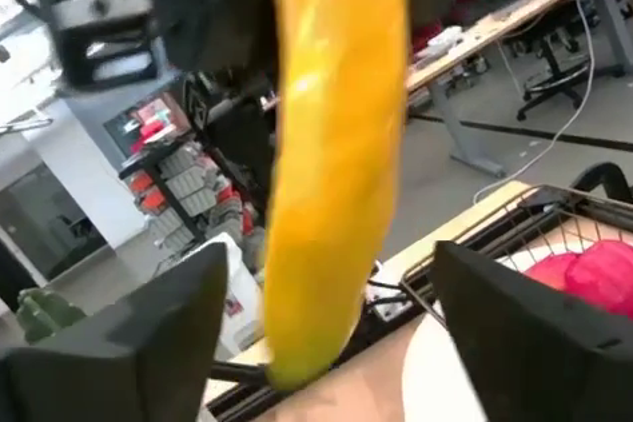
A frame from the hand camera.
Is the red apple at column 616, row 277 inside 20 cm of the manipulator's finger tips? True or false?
False.

